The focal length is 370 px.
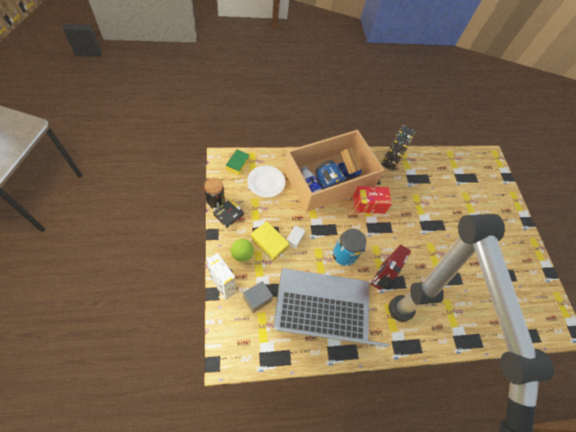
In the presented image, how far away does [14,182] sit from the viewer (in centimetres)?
213.8

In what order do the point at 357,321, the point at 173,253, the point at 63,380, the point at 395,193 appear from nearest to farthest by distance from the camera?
the point at 357,321 → the point at 395,193 → the point at 63,380 → the point at 173,253

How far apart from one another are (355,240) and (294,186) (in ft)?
1.10

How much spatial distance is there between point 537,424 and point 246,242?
1761 mm

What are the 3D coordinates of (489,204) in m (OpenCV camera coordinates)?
(0.799, -0.045, 1.452)

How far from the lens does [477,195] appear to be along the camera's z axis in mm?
1466

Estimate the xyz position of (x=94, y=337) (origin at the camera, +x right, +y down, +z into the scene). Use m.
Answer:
(-0.948, 0.599, 1.794)

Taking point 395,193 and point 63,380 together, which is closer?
point 395,193

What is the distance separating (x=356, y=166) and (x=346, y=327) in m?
0.58

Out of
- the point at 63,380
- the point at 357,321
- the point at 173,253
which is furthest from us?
the point at 173,253

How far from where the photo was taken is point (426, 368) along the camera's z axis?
189.6 cm

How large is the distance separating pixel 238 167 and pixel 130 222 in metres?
1.05

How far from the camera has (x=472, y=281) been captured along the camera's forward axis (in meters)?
1.29

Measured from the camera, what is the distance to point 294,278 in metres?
1.21

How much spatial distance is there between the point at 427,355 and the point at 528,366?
0.46 metres

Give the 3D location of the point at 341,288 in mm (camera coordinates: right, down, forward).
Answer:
(177, 240, 1210)

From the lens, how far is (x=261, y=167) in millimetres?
1397

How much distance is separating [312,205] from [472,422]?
4.663ft

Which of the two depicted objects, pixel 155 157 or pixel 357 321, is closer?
pixel 357 321

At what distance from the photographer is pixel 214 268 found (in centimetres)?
103.3

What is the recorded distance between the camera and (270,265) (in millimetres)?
1235

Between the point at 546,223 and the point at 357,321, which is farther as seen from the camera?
the point at 546,223

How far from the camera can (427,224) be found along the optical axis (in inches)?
54.21
